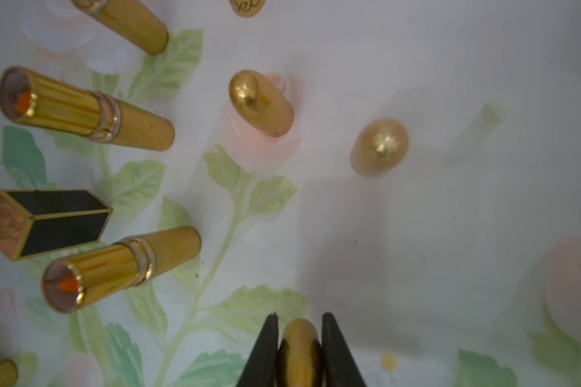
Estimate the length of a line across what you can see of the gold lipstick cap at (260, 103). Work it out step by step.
Real size ~ 3.4 cm
Opposite edges: (233, 76), (288, 130)
Size in pixels = sqrt((288 - 233)**2 + (130 - 76)**2) = 77 px
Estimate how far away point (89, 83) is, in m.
0.135
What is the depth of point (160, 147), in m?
0.123
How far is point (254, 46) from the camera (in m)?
0.116
